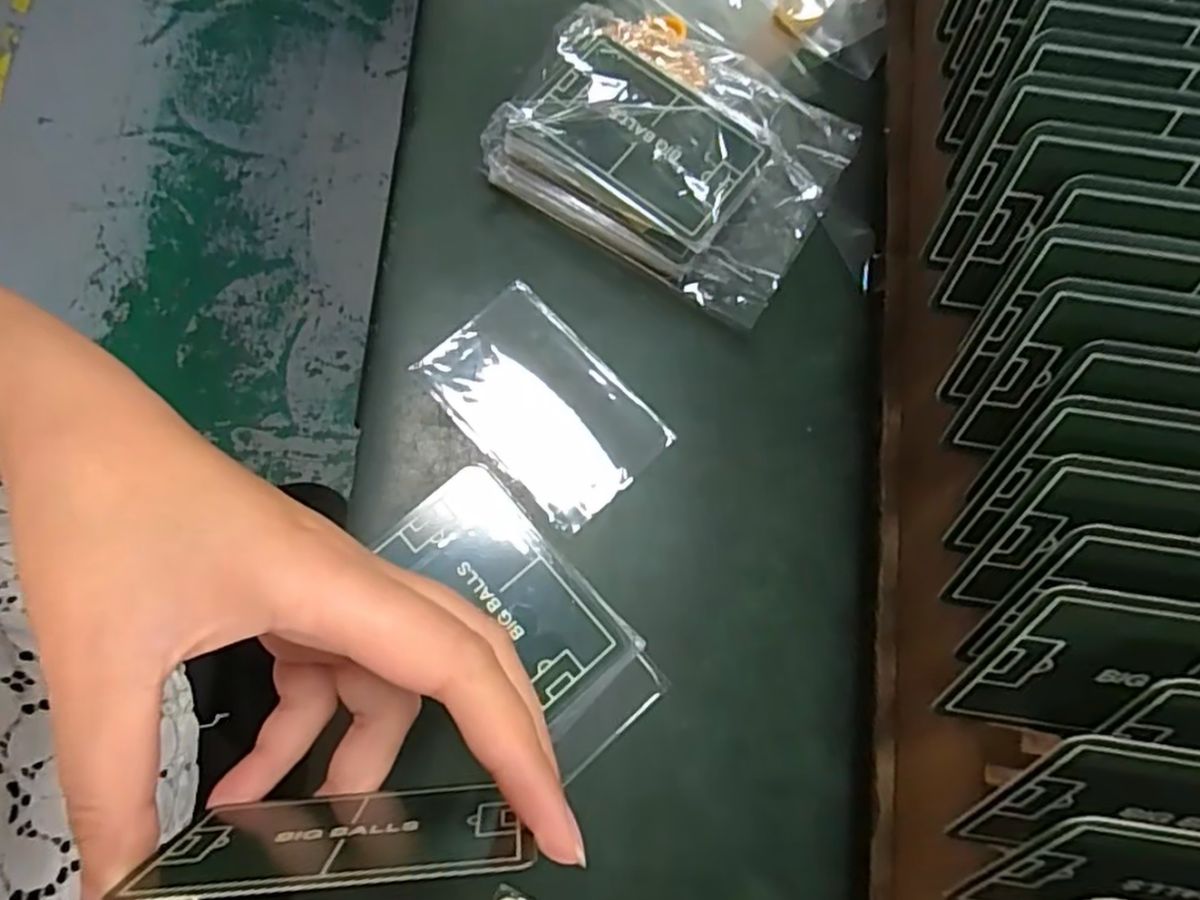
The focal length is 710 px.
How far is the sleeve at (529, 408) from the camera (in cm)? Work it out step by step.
Edges: (459, 328), (623, 493)
Real size ≈ 8.8 cm
Size in the image = √((623 − 459)² + (493 − 328)²) = 233 px
Distance = focal length × real size ÷ size in the image = 710 × 8.8 ÷ 233 = 26.8 cm
